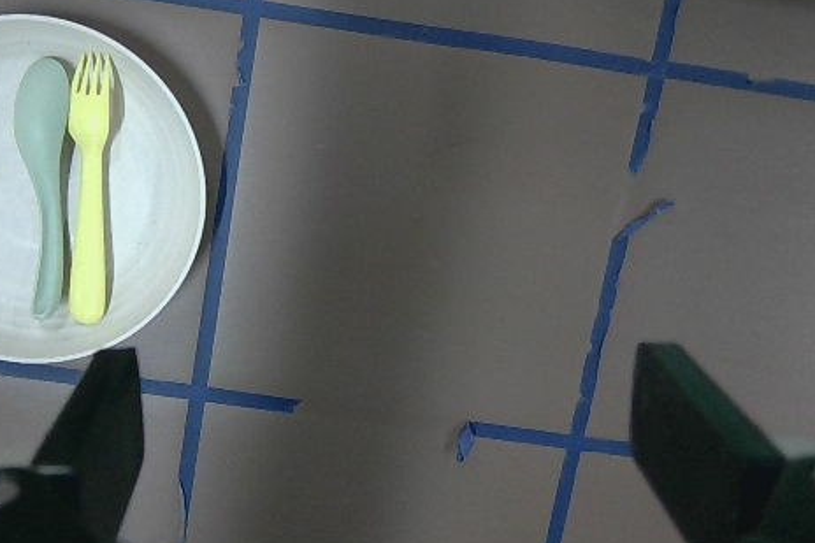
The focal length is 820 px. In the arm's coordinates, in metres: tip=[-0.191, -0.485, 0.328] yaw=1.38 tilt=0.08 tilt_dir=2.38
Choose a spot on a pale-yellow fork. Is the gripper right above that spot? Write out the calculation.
Pale-yellow fork: at (88, 190)
Spot straight below the gripper: (332, 159)
Error right in the image ~ -0.141 m
Error up in the image ~ -0.013 m
Image right, in the arm's axes = (cos(yaw), sin(yaw)) = (cos(1.38), sin(1.38)) = (0.190, 0.982)
Image up, in the arm's axes = (-sin(yaw), cos(yaw)) = (-0.982, 0.190)
Move = error right * image right + error up * image up = -0.141 * (0.190, 0.982) + (-0.013) * (-0.982, 0.190) = (-0.014, -0.141) m
Target = tip + move = (-0.191, -0.485) + (-0.014, -0.141) = (-0.205, -0.626) m
Length of the move = sqrt((-0.014)**2 + (-0.141)**2) = 0.142 m
Lined up (within 0.02 m)? 0.142 >= 0.02, so no
